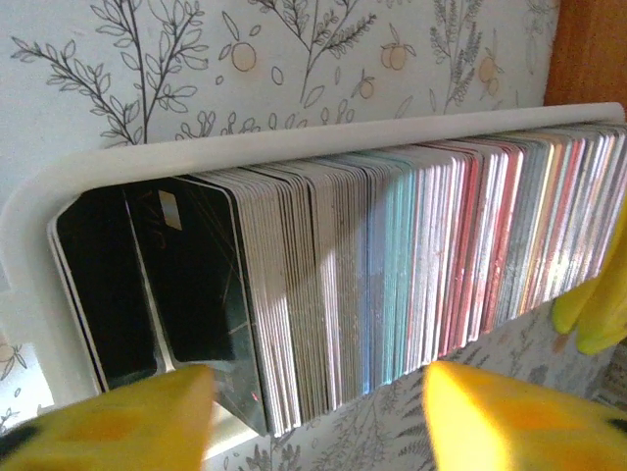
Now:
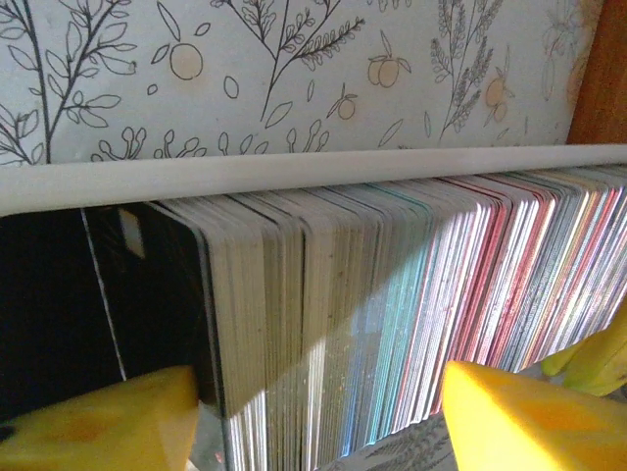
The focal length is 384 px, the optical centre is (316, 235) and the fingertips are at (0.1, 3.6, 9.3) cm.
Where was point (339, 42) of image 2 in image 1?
[357, 34]
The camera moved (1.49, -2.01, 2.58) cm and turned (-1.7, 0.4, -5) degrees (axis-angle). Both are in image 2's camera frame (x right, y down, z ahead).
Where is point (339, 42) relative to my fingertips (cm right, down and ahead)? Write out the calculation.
In image 1: (357, 34)
Lens distortion: small
Corrected for the turn = (357, 34) rotated by (1.7, -0.4, 5) degrees = (373, 24)
Parallax in x = 373 − 339 = 34 px
Pixels from centre = 373 − 316 = 57 px
Depth = (focal length × move right − pixels from centre × move ahead) / parallax = (384 × 1.49 − 57 × 2.58) / 34 = (572.16 − 147.06) / 34 = 425.1 / 34 = 12.5 cm
Right of the camera = (x − centre x) × depth / focal length = (339 − 316) × 12.5 / 384 = 0.7 cm
Down from the camera = (y − centre y) × depth / focal length = (42 − 235) × 12.5 / 384 = -6.3 cm
Offset = (right, down, depth) − fingertips = (0.7, -6.3, 12.5) − (0.1, 3.6, 9.3) = (0.6, -9.9, 3.2) cm
Between the fingers? no
